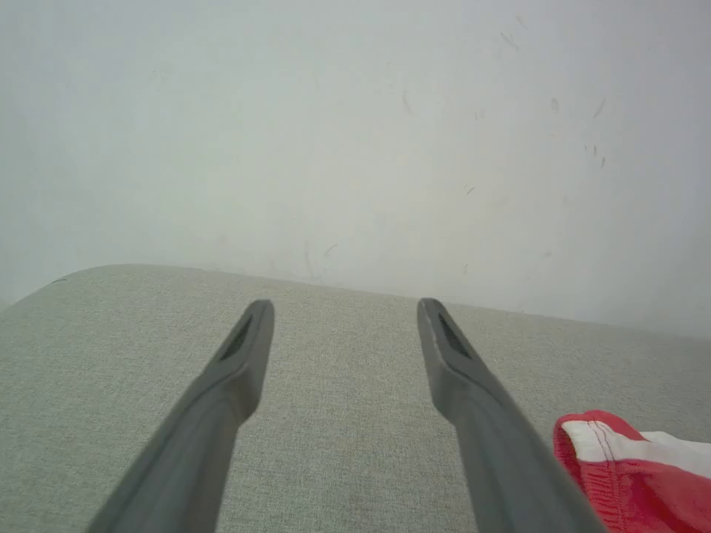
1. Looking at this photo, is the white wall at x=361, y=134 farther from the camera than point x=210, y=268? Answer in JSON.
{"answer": false}
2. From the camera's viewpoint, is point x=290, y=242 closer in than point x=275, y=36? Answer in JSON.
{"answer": false}
